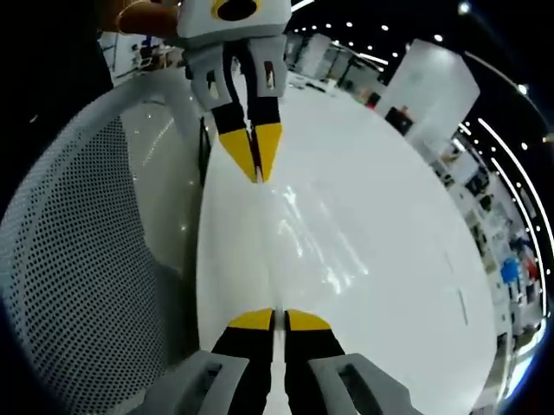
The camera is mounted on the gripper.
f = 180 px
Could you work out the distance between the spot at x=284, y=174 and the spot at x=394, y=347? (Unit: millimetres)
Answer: Roughly 317 millimetres
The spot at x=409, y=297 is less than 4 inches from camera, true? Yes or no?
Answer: No
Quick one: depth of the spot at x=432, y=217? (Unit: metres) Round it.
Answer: Roughly 0.42 metres
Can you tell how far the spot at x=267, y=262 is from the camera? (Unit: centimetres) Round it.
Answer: Roughly 20 centimetres
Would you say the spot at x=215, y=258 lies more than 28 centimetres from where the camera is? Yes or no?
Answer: No
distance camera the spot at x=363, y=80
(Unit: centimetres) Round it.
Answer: Roughly 315 centimetres
